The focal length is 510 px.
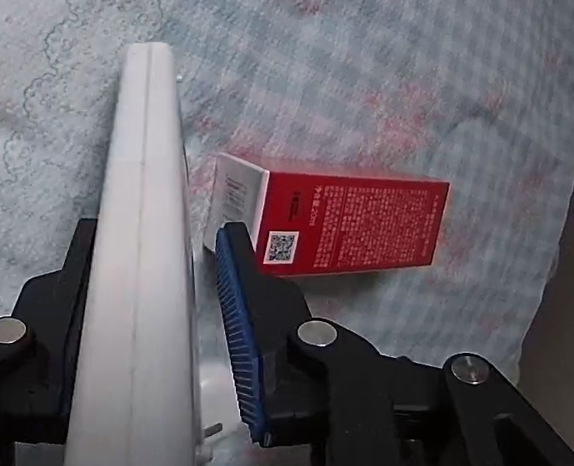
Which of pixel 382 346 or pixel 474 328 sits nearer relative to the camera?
pixel 382 346

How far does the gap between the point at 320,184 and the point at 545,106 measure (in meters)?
0.240

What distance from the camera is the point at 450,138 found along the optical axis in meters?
0.280

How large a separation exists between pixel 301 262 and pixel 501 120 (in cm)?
19.2

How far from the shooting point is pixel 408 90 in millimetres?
253

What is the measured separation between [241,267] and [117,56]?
10.7cm

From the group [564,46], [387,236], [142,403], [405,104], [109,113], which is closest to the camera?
[142,403]

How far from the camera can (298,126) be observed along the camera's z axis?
22.0 centimetres

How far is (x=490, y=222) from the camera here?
1.051 ft

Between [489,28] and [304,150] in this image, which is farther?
[489,28]

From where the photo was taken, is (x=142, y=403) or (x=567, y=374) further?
(x=567, y=374)

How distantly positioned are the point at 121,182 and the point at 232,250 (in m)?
0.030

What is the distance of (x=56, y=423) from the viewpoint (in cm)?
6.8

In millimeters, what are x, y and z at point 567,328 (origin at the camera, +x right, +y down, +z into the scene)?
(328, 126, 527)

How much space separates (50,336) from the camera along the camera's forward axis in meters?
0.080

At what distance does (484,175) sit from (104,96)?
0.233 m

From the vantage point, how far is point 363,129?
0.241 metres

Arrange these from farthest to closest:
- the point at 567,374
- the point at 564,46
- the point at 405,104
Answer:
the point at 567,374
the point at 564,46
the point at 405,104

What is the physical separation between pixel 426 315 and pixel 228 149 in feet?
0.567

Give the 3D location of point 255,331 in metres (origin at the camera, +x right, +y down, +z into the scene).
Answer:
(-0.005, 0.017, 0.090)

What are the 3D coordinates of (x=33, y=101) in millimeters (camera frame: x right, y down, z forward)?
(-88, -44, 159)

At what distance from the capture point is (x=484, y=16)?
0.906 ft

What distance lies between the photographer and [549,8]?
0.317 metres
